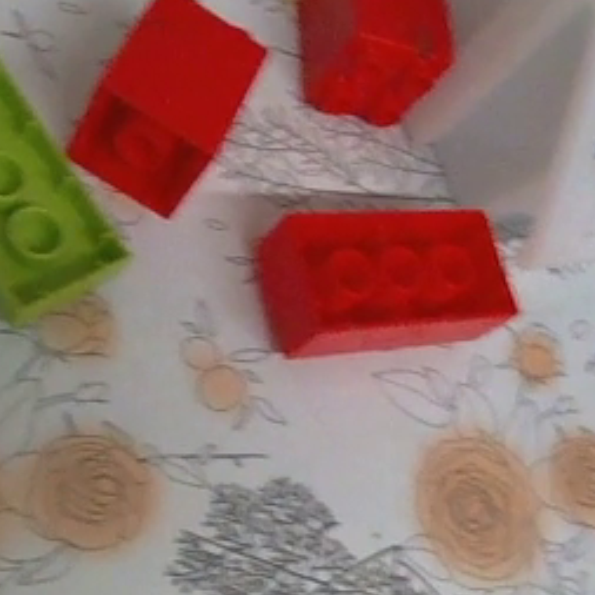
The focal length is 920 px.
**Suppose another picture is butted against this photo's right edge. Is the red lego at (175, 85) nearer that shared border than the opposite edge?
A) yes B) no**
B

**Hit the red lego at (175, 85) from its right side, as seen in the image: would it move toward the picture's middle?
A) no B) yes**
A

